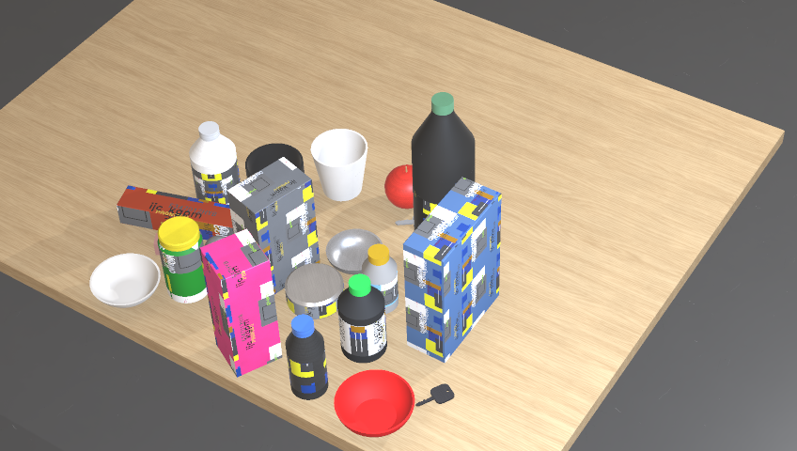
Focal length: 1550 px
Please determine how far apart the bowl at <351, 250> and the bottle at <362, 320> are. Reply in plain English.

Between the bowl at <351, 250> and the bottle at <362, 320>, the distance is 0.23 m.

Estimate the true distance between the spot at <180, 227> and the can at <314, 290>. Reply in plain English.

The distance separating the spot at <180, 227> and the can at <314, 290> is roughly 0.21 m.

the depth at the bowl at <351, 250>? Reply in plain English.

The bowl at <351, 250> appears at a camera distance of 2.31 m.

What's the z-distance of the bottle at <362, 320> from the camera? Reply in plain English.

From the lens, the bottle at <362, 320> is about 2.10 m away.

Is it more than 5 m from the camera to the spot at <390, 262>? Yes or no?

no

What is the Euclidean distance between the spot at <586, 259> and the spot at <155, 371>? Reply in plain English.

The segment joining the spot at <586, 259> and the spot at <155, 371> has a length of 1.16 m.

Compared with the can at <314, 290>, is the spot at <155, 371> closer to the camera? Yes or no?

no

